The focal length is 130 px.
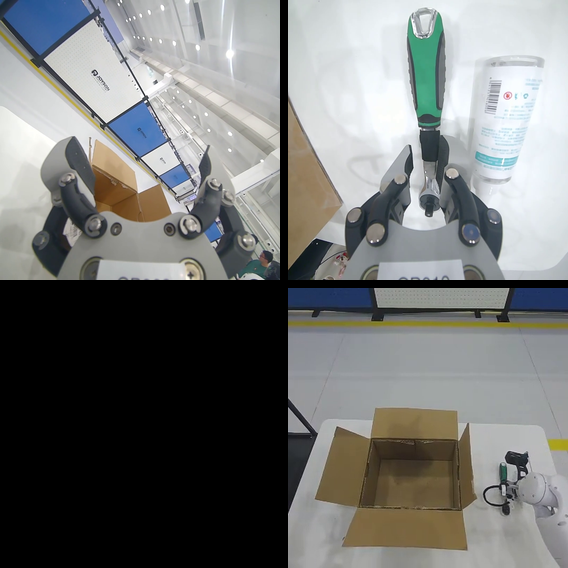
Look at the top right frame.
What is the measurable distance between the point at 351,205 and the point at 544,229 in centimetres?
31.1

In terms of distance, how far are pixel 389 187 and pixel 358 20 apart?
145 mm

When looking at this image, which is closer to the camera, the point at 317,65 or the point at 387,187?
the point at 387,187

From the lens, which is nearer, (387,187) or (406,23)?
(387,187)

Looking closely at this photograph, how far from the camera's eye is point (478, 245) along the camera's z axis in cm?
5.7

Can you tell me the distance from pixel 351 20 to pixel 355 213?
0.16 meters

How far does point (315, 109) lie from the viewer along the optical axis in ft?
0.51

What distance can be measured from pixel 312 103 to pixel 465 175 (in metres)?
0.19

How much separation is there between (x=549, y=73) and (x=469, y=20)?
79 mm

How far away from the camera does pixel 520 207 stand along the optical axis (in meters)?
0.16

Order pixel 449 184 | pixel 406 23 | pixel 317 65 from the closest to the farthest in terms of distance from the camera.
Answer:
pixel 449 184 < pixel 406 23 < pixel 317 65

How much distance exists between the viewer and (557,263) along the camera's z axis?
200 mm

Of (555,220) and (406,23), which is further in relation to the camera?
(555,220)

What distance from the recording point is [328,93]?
143mm

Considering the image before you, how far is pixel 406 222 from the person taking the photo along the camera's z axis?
21.7 centimetres

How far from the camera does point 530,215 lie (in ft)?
0.53

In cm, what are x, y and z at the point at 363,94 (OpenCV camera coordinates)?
(-7.1, -4.8, 13.7)

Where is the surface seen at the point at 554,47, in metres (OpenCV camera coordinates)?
(0.100, -0.073, 0.091)

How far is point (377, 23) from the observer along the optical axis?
0.11 m

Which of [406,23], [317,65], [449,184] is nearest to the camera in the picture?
[449,184]

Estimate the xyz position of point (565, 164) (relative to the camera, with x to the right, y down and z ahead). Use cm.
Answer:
(14.6, 2.6, 12.7)

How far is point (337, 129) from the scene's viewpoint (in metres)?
0.16

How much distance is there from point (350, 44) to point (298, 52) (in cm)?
6.7
